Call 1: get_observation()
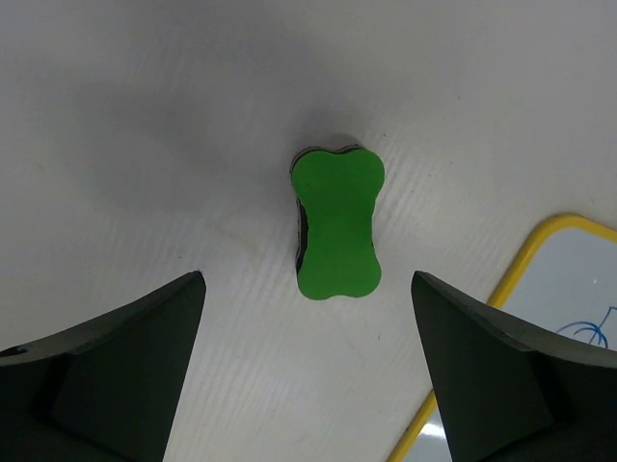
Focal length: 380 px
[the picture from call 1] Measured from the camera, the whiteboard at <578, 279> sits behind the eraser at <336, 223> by 0.038 meters.
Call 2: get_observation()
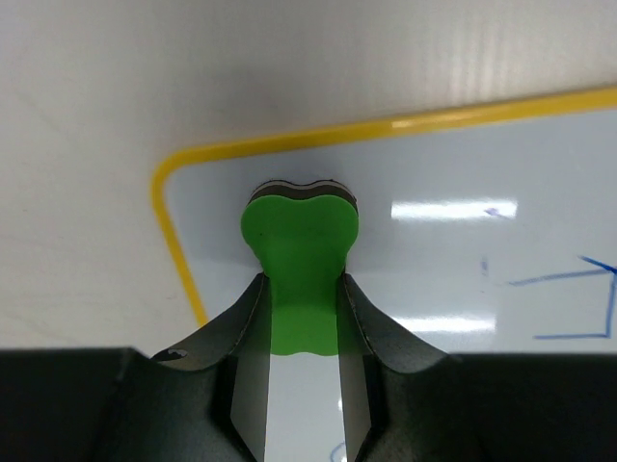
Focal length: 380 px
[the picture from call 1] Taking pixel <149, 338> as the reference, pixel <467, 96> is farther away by 0.072 meters.
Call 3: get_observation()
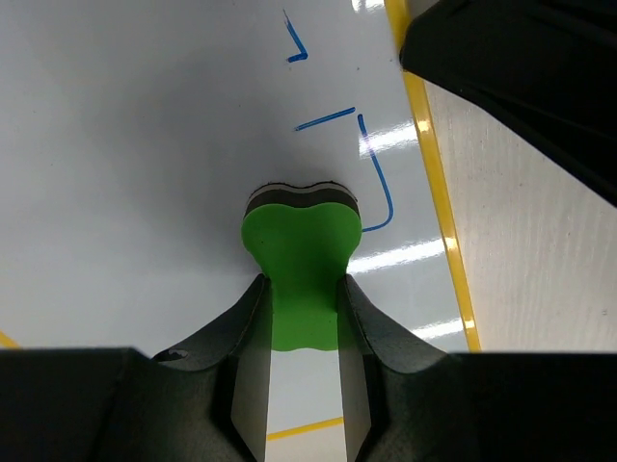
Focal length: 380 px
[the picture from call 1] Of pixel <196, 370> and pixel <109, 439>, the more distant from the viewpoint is pixel <196, 370>.
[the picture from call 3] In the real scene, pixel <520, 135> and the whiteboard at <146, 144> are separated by 0.114 meters, point to point.
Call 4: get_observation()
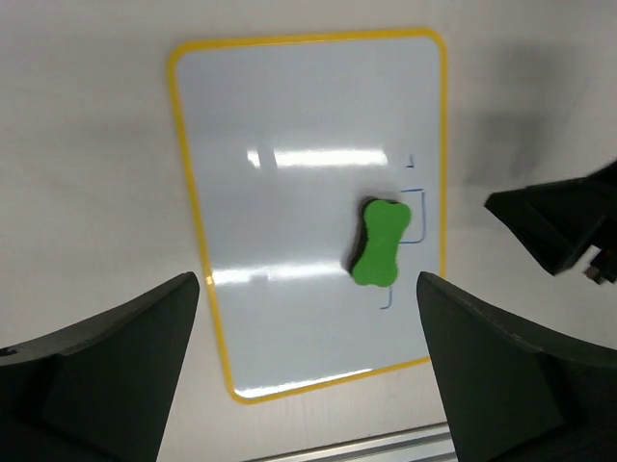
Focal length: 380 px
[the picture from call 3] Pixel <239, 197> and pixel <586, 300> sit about 0.167 meters from each other.
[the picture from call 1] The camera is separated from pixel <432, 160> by 0.183 meters.
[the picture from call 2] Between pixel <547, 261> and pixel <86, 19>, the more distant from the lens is pixel <547, 261>.
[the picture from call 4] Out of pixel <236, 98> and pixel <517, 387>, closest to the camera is pixel <517, 387>.
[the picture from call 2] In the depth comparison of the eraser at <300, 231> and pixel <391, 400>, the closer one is pixel <391, 400>.
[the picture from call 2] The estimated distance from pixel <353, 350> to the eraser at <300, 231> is 0.050 meters.
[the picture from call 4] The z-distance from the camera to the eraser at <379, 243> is 0.309 meters.
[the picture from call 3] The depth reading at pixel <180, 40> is 0.112 meters.
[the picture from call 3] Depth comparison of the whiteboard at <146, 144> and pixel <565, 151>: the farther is the whiteboard at <146, 144>.
